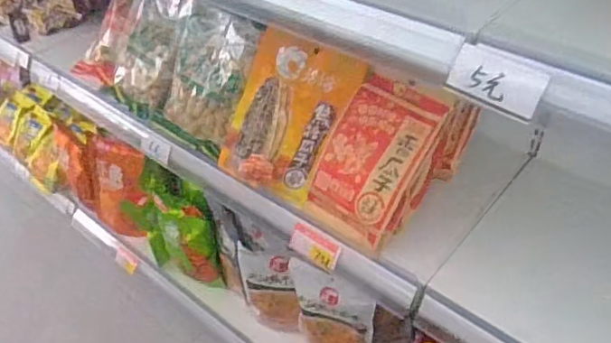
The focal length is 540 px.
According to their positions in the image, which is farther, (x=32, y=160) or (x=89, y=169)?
(x=32, y=160)

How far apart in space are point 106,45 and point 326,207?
0.58m

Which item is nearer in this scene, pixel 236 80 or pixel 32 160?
pixel 236 80

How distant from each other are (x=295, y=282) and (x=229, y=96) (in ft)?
1.13

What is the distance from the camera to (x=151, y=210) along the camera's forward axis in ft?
3.54

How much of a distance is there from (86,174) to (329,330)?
2.242 ft

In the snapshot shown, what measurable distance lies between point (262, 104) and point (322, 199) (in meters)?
0.15

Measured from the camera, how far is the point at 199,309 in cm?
117.2

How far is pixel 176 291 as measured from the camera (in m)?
1.21

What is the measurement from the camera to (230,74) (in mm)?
778

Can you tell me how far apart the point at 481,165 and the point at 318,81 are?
0.915ft

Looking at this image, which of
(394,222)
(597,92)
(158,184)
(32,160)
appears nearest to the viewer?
(597,92)

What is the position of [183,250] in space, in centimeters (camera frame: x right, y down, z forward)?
(-24.8, 16.0, 108.5)

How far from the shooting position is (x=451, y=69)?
418 millimetres

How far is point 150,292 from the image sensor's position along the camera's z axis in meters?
1.26

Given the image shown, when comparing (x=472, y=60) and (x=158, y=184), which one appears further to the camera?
(x=158, y=184)

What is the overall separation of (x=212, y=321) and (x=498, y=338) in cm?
71.2

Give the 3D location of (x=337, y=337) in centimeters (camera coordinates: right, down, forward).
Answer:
(5.6, 29.1, 94.1)

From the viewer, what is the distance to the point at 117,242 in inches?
49.98

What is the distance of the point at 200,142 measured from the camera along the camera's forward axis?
0.84 metres

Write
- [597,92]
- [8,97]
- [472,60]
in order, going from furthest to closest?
[8,97], [472,60], [597,92]

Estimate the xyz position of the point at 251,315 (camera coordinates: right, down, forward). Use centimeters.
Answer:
(-11.1, 29.7, 110.3)

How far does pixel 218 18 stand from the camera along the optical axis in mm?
796
